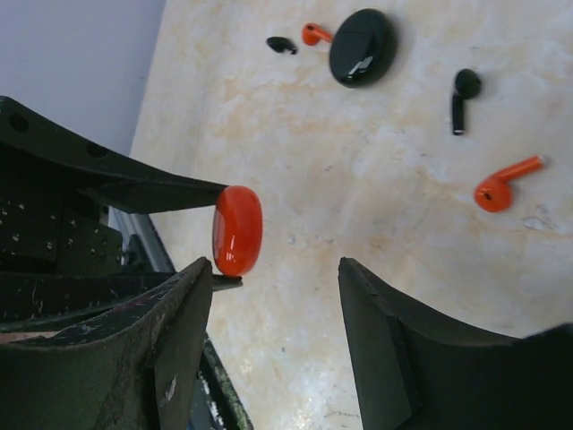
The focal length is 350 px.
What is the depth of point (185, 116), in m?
0.48
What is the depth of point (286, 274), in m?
0.29
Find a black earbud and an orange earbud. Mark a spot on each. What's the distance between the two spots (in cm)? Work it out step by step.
Black earbud: at (468, 82), depth ≈ 17.4 cm
Orange earbud: at (492, 194), depth ≈ 16.2 cm
Gap across the image ≈ 5.7 cm
Depth gap = 17.4 − 16.2 = 1.2 cm
Distance = √(gap across the image² + depth gap²) = √(5.7² + 1.2²) = 5.8 cm
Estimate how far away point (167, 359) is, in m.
0.09
